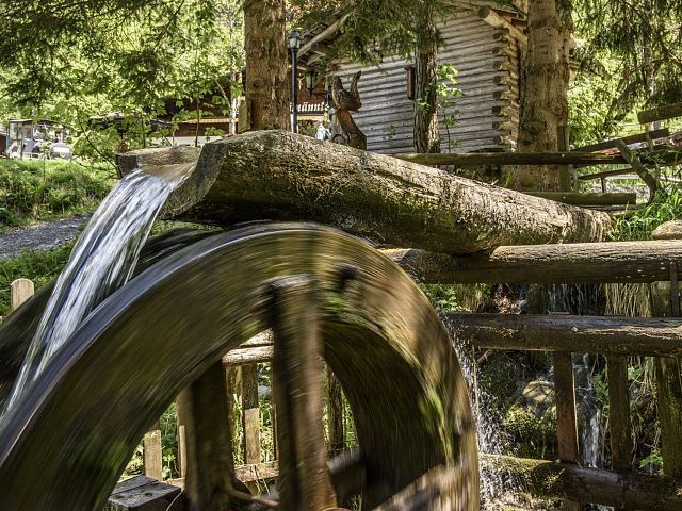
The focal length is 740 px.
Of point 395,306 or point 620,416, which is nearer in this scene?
point 395,306

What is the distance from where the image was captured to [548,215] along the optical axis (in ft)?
12.2

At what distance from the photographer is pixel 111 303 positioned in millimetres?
1754

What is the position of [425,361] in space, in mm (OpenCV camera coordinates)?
(299, 374, 2596)

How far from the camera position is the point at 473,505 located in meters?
2.76

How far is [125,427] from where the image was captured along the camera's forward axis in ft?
5.46

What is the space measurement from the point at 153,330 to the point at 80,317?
39 centimetres

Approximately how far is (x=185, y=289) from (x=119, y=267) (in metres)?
0.37

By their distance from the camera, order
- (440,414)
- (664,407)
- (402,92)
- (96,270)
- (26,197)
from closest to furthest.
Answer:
(96,270), (440,414), (664,407), (26,197), (402,92)

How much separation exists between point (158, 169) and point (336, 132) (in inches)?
371

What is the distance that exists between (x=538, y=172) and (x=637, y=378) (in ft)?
8.47

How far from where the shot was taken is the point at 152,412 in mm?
1734

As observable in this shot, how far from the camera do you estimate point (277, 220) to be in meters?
2.27

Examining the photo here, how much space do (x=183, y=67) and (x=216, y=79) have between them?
58 centimetres

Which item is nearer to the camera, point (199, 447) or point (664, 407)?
point (199, 447)

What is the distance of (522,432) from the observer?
5.76 metres

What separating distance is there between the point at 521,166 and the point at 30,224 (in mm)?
9484

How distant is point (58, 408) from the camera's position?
60.3 inches

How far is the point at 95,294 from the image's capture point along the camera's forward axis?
6.72 ft

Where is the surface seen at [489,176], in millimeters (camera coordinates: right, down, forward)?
(2709, -1447, 13406)

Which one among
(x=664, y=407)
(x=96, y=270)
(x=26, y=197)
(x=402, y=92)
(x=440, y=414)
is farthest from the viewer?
(x=402, y=92)

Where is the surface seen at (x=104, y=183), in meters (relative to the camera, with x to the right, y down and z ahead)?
(-5.09, -1.55, 15.86)

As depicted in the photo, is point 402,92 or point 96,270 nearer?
point 96,270
